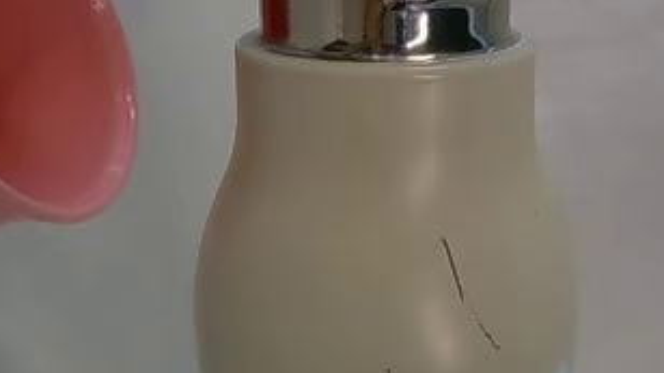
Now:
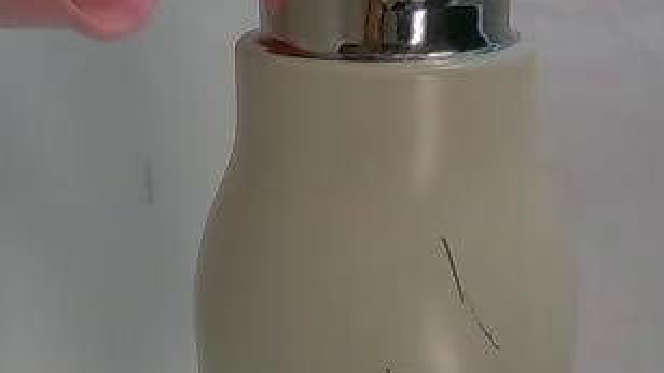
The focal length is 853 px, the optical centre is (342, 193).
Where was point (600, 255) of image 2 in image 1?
out of view
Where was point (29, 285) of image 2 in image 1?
out of view
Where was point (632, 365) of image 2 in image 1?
out of view
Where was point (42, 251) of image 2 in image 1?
out of view
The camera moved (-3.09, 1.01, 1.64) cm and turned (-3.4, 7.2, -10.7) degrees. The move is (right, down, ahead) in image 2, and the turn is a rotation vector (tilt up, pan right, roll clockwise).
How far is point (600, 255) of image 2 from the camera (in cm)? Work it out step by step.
Same point in image 1: out of view, so can't triangulate
Depth ≈ 54.8 cm
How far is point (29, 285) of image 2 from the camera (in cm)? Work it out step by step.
Same point in image 1: out of view, so can't triangulate
Depth ≈ 26.6 cm
